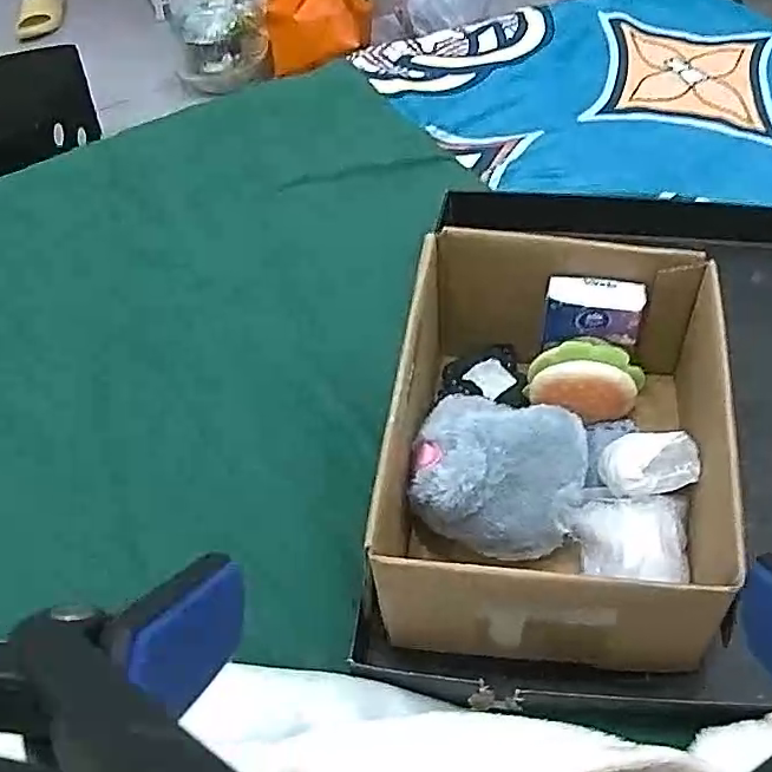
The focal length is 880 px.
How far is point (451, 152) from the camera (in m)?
0.66
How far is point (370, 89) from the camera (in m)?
0.72
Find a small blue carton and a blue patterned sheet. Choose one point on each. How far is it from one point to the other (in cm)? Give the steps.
Small blue carton: pixel (593, 312), depth ≈ 44.3 cm
Blue patterned sheet: pixel (744, 102), depth ≈ 70.8 cm
Gap in the image plane ≈ 25.3 cm
Depth gap = 70.8 − 44.3 = 26.5 cm
Distance = √(gap in the image plane² + depth gap²) = √(25.3² + 26.5²) = 36.6 cm
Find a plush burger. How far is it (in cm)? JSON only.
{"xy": [584, 379], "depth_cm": 44.0}
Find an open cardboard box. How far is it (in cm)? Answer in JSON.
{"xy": [555, 615], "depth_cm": 34.0}
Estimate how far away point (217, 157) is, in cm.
66.3
